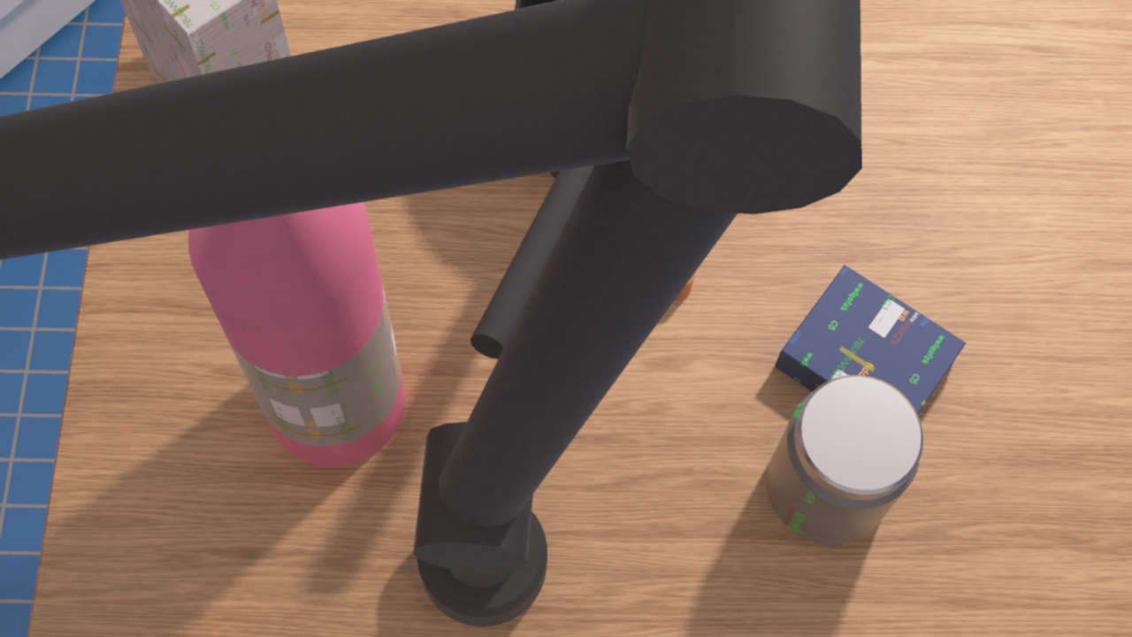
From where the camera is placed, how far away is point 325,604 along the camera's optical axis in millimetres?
881

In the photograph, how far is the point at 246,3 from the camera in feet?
2.827

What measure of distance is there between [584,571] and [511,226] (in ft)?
0.780

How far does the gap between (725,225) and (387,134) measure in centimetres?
10.5

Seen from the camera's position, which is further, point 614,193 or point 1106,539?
point 1106,539

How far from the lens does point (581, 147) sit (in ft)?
1.257

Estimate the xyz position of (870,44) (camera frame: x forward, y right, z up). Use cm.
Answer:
(104.9, 21.7, 19.5)

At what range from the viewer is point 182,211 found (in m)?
0.430

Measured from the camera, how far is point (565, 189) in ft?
2.883

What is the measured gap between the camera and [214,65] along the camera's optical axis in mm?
884

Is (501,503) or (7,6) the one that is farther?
(7,6)

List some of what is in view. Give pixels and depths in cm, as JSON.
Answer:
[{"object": "bottle", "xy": [308, 327], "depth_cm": 72.1}, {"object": "box", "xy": [868, 341], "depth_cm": 92.7}]

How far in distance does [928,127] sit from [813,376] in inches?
8.61

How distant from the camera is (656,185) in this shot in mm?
380

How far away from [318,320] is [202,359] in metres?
0.251

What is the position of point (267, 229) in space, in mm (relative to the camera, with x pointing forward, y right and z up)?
(671, -136, 40)

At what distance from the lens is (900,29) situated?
3.462ft

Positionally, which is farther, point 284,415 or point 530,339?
point 284,415
